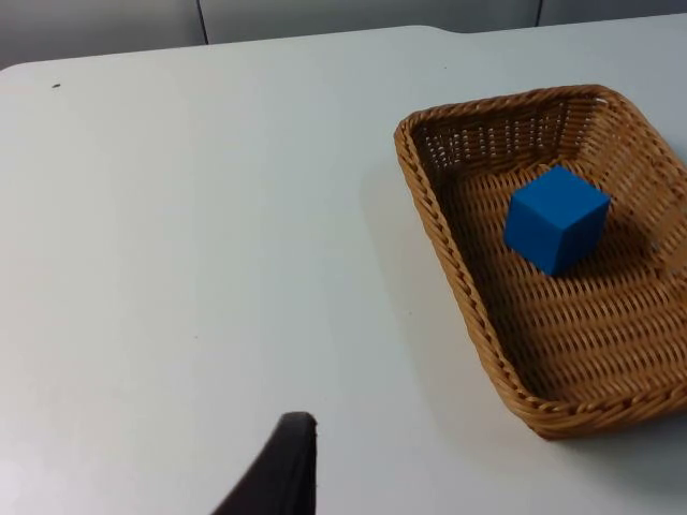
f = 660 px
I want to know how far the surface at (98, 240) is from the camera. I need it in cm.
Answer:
56.3
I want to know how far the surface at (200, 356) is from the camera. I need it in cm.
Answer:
47.8
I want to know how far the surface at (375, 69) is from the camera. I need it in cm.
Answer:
71.7
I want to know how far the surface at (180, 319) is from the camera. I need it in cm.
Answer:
50.2
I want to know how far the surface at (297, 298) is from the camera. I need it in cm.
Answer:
50.9
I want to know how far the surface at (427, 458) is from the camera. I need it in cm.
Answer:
41.8
